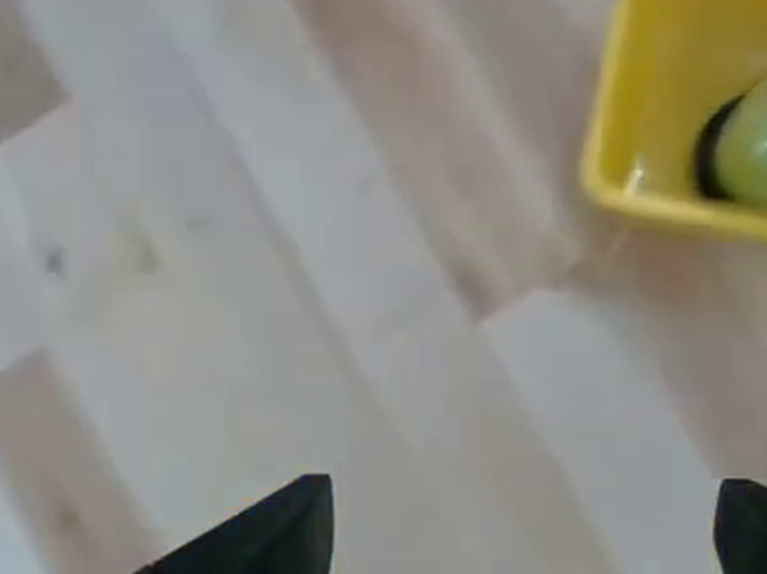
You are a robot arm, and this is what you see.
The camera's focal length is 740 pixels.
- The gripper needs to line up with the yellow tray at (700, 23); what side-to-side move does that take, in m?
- Roughly 0.071 m to the right.
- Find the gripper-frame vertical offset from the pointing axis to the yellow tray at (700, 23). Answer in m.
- You'd move 0.083 m up.
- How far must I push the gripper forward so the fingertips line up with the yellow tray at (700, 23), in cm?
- Roughly 18.2 cm ahead of the tips.
